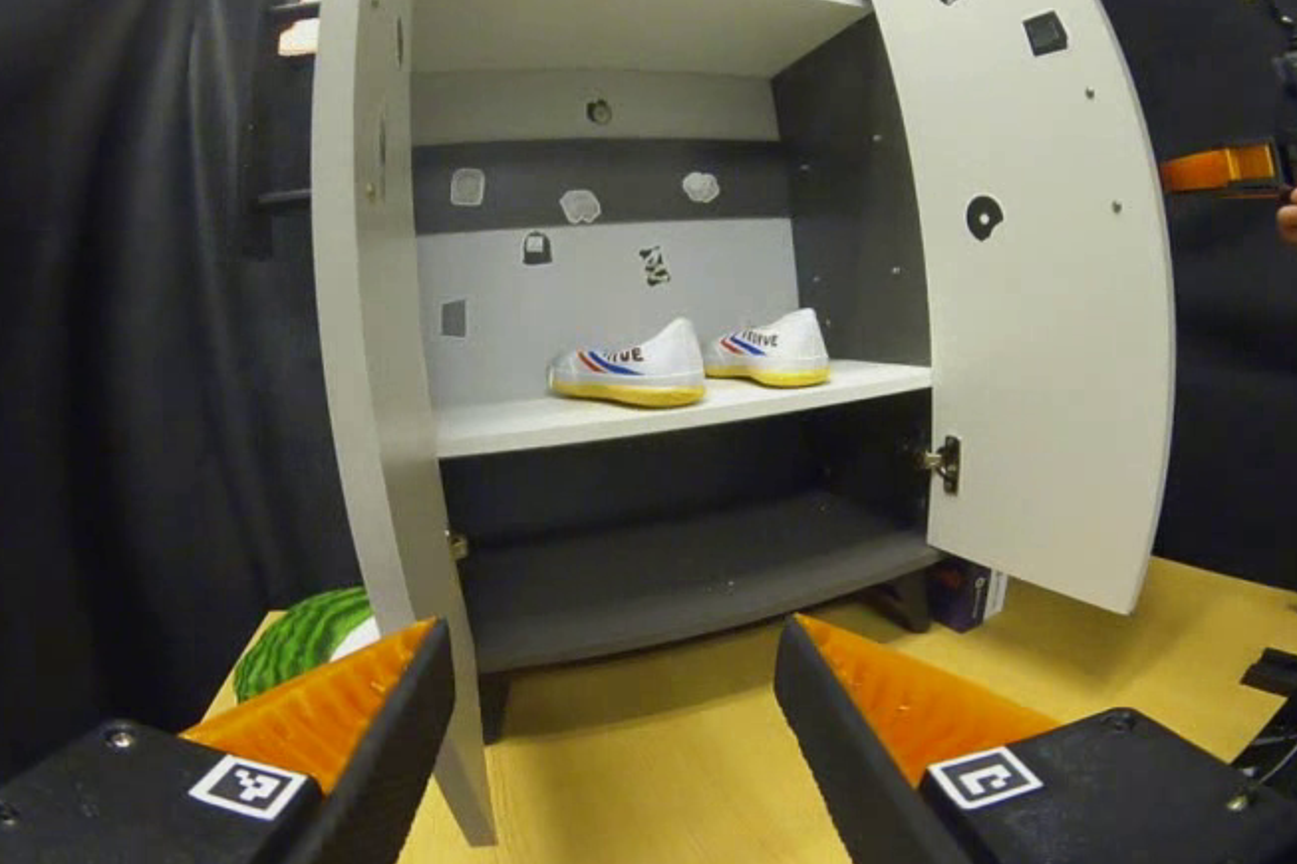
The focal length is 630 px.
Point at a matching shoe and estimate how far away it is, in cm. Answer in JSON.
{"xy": [648, 374], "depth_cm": 49.0}
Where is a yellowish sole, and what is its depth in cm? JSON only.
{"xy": [569, 388], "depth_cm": 58.0}
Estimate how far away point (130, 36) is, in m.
0.61
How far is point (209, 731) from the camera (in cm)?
7.6
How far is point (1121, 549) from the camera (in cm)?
31.2
